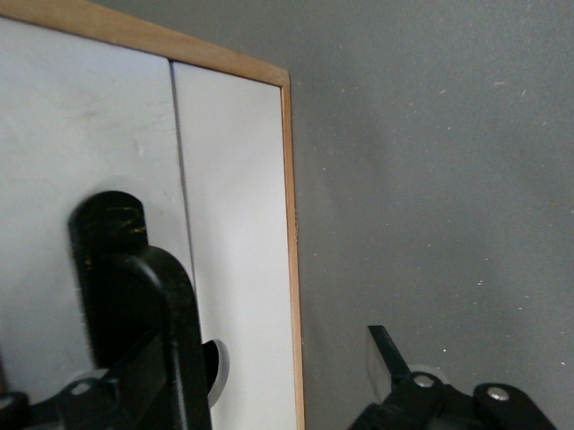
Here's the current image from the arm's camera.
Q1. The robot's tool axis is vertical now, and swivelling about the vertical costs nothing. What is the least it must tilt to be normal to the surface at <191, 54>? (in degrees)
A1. 89 deg

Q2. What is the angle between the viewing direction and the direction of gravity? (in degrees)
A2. 30 deg

